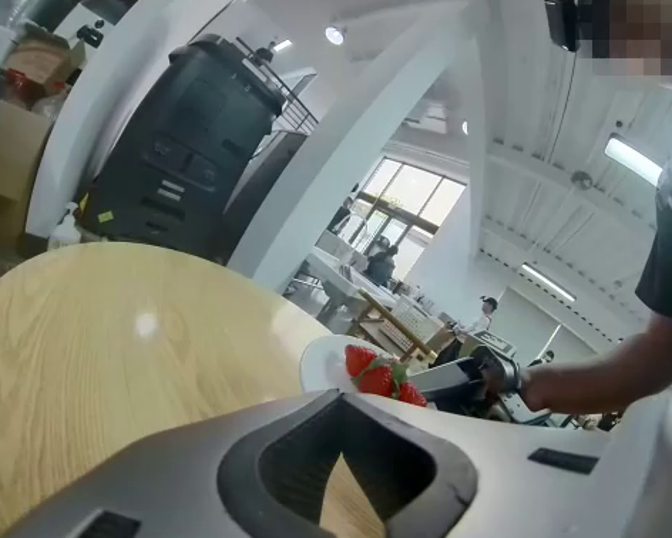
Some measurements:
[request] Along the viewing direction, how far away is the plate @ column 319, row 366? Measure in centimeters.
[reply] 19cm.
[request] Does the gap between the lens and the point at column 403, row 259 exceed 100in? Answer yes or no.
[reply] Yes.
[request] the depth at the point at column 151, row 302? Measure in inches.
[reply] 9in.
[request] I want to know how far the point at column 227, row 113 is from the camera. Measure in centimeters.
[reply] 73cm.
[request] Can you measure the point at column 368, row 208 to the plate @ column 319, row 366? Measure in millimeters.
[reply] 5954mm.
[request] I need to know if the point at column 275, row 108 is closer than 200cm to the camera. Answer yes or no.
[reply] Yes.
